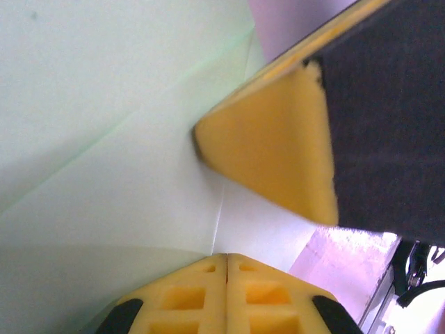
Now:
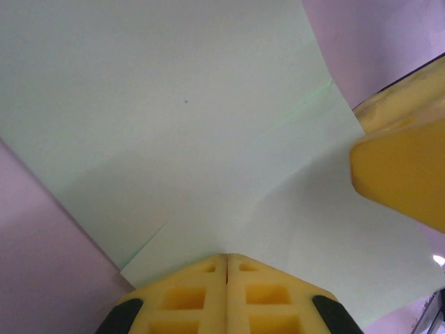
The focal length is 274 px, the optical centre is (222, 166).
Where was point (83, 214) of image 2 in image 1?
out of view
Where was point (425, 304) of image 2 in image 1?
[378, 281]
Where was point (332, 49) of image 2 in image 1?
out of view
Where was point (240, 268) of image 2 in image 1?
on the gripper
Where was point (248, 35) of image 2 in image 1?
out of view
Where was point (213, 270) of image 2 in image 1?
on the gripper
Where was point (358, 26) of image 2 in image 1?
out of view
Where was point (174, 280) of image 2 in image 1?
on the gripper
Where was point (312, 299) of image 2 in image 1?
on the gripper
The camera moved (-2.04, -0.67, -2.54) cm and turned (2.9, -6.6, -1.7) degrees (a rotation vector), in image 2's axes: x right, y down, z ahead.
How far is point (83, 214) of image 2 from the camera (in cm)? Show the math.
Same point in image 1: out of view, so can't triangulate
Depth by eye ~ 6.8 cm
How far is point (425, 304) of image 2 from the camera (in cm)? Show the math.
Same point in image 1: (378, 281)
Lens distortion: small
Without the rotation = (378, 281) rotated by (-2.9, 6.6, 1.7) degrees = (423, 313)
Parallax in y = 313 - 304 = 9 px, too small to triangulate
Depth by eye ~ 22.6 cm
